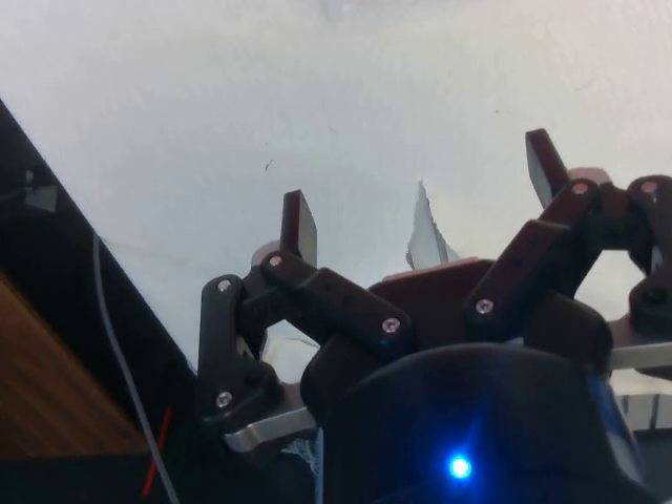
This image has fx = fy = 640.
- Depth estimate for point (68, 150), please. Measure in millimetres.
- Roughly 657 millimetres
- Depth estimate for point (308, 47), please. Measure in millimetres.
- Roughly 555 millimetres
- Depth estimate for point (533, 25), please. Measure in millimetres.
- Roughly 526 millimetres
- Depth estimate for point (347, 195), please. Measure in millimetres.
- Roughly 667 millimetres
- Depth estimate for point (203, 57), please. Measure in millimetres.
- Roughly 569 millimetres
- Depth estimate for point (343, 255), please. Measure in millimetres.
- Roughly 729 millimetres
